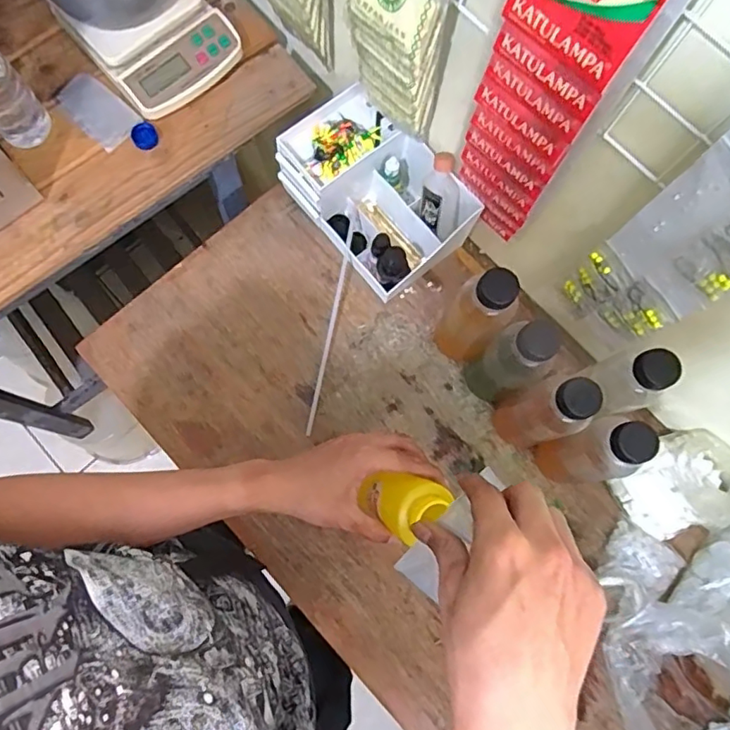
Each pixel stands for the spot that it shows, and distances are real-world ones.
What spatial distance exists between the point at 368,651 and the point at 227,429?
1.047 feet

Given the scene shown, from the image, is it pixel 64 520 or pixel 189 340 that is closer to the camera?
pixel 64 520

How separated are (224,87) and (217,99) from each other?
1.8cm

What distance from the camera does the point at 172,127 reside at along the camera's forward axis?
27.13 inches

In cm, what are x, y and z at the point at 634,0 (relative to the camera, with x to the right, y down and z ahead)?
(17.0, -23.1, 37.3)

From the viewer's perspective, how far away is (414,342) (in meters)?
0.73

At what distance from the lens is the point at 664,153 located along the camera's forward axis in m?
0.47

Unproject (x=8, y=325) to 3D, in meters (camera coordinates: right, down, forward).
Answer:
(-0.829, -0.090, 1.235)

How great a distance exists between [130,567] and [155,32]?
2.104ft

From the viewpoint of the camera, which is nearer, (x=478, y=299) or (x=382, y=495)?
(x=382, y=495)

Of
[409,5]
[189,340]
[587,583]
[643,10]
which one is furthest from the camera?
[189,340]

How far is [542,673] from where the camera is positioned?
26.3 cm

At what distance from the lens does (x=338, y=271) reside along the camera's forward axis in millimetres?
744

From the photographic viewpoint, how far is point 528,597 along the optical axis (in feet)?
0.89

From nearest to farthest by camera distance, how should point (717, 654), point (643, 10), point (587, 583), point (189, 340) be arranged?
point (587, 583) < point (643, 10) < point (717, 654) < point (189, 340)

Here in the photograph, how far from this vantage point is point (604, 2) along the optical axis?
0.39m

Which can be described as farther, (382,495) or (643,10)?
(382,495)

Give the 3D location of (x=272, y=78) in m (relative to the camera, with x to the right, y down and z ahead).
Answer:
(-0.119, -0.362, 0.711)

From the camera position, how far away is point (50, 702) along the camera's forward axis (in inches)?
8.81

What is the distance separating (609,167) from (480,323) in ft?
0.61

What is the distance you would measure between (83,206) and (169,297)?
0.15m

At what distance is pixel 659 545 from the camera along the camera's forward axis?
2.208 ft

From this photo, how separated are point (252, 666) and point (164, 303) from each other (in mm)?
510
